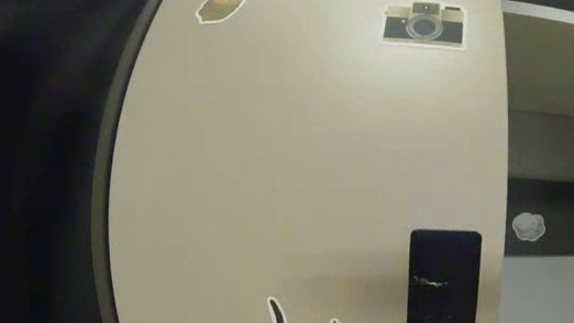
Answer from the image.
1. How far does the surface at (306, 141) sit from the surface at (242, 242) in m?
0.069m.
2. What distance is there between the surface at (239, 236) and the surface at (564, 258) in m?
0.451m.
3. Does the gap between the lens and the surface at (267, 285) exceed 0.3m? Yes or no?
No.
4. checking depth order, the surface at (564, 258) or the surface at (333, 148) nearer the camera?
The surface at (333, 148).
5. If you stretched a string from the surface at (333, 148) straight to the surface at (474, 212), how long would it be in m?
0.079m.
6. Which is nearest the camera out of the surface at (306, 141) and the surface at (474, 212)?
The surface at (474, 212).
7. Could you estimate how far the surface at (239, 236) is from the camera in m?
0.187m.
